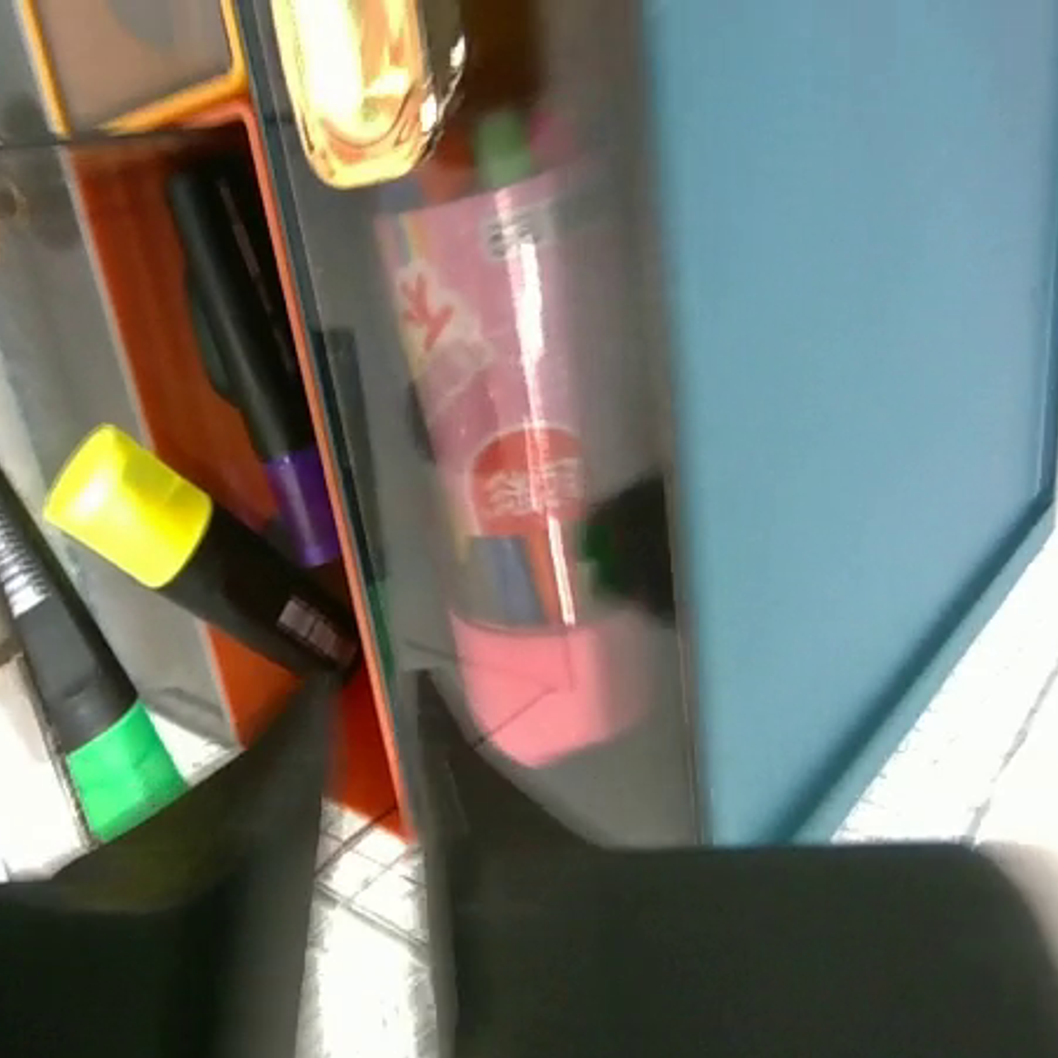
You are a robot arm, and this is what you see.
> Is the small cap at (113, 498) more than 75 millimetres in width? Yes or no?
no
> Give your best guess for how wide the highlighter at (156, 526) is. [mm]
24
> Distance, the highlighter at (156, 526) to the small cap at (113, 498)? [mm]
11
